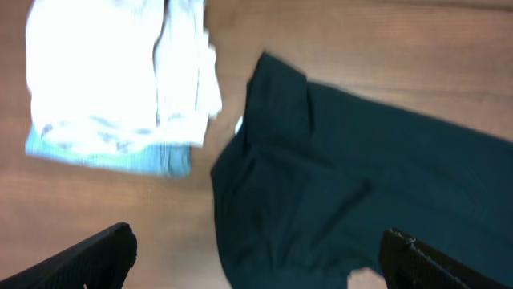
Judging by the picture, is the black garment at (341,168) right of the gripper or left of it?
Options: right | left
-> right
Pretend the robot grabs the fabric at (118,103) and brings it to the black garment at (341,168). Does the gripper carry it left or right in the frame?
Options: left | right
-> right
